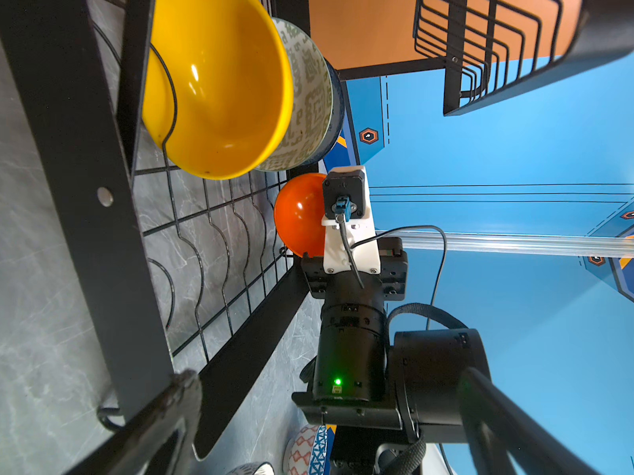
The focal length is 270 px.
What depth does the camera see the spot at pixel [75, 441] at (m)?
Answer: Depth: 0.174 m.
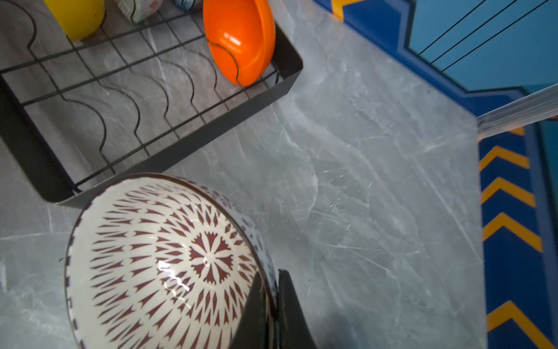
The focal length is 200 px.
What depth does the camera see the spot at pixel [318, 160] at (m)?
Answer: Depth: 0.312 m.
